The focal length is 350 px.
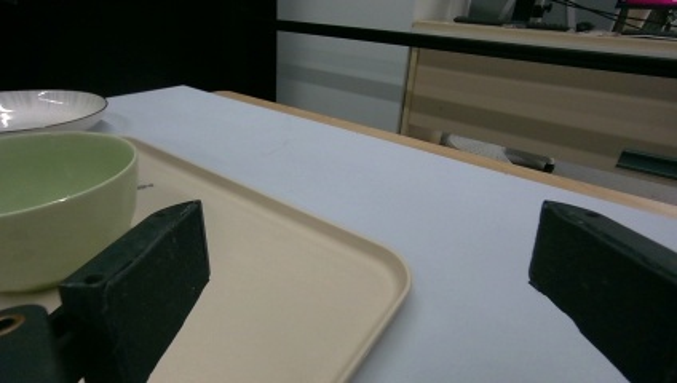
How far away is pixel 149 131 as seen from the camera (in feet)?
1.48

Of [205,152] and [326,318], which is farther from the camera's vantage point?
[205,152]

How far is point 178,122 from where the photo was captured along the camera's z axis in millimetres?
491

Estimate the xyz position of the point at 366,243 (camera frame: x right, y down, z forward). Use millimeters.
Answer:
(20, 37, 245)

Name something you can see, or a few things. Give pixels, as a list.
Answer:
- bowl (55, 198)

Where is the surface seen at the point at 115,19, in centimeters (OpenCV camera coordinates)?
(-60.8, -46.9, 94.2)

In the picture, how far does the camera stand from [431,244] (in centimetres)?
26.5

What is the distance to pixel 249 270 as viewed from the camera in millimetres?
227

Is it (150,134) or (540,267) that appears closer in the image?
(540,267)

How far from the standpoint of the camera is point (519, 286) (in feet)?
0.75

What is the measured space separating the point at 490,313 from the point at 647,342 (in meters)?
0.16

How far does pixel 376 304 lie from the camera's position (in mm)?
207

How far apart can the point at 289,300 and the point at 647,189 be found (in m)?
1.68

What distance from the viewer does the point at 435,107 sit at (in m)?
1.42

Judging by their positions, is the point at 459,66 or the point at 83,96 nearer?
the point at 83,96

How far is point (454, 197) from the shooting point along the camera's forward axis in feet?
1.10

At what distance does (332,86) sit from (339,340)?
1.56m

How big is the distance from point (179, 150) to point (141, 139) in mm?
62
